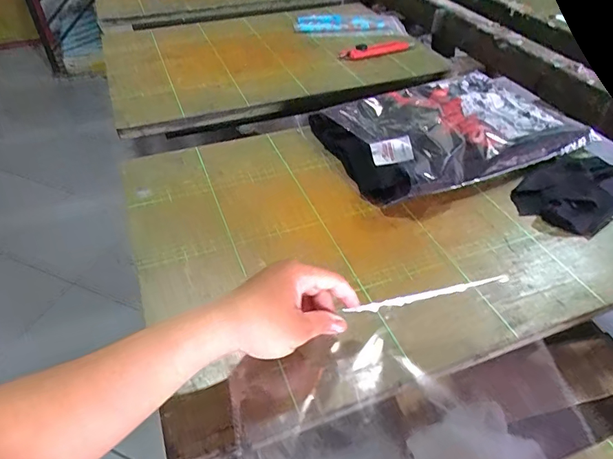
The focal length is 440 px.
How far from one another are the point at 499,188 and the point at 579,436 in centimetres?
31.3

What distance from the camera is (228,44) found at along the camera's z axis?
93.1 cm

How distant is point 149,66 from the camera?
0.814 meters

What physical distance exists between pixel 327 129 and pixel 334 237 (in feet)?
0.626

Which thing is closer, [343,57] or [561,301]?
[561,301]

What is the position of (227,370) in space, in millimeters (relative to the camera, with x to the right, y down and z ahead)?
(-66, 116, 359)

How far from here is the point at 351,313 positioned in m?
0.362

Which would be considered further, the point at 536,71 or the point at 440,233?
the point at 536,71

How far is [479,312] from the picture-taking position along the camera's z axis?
0.412m

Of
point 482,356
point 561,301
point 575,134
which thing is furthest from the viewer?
point 575,134

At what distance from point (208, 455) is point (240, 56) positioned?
854 mm

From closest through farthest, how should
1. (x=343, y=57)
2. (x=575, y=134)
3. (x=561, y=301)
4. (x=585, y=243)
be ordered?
(x=561, y=301) → (x=585, y=243) → (x=575, y=134) → (x=343, y=57)

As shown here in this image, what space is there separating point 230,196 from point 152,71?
1.402 ft

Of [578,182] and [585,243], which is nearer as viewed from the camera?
[585,243]

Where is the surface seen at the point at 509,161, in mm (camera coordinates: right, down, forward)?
(259, -86, 565)

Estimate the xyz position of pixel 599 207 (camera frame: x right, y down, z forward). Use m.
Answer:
(0.344, -0.025, 0.523)

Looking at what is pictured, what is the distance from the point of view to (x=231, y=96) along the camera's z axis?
31.14 inches

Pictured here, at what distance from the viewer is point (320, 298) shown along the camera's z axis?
1.201ft

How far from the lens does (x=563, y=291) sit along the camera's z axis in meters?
0.438

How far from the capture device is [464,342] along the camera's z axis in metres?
0.389

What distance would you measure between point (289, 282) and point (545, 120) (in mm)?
568

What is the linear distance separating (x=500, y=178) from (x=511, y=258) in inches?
5.62

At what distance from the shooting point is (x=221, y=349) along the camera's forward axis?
11.71 inches
